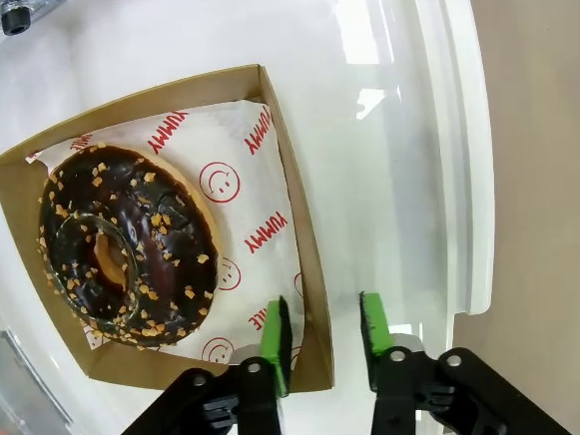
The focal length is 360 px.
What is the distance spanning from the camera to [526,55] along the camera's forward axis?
117 millimetres

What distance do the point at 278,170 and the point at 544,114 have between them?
11.9 centimetres

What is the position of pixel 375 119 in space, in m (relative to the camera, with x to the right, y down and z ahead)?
(0.032, -0.036, 0.128)

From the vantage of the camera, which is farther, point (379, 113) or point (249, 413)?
point (379, 113)

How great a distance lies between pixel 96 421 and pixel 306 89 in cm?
30.3

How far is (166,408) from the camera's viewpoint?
0.087 meters

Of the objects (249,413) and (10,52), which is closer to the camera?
(249,413)

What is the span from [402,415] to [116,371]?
161 mm

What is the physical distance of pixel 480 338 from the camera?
0.559ft

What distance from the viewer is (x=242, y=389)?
9.5 cm

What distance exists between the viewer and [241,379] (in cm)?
10.1

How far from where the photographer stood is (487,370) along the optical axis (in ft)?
0.293

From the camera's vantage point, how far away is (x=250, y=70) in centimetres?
11.6

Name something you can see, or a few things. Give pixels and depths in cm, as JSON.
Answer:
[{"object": "paper liner", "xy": [245, 221], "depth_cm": 15.0}, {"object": "chocolate donut", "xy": [125, 245], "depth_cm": 12.6}, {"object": "cardboard box", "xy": [295, 206], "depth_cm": 13.9}]

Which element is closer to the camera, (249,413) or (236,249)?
(249,413)

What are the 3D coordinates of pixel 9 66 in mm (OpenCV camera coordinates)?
(-140, -75, 129)

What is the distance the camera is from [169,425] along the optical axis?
0.263 ft

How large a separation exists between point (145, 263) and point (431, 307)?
0.122 m
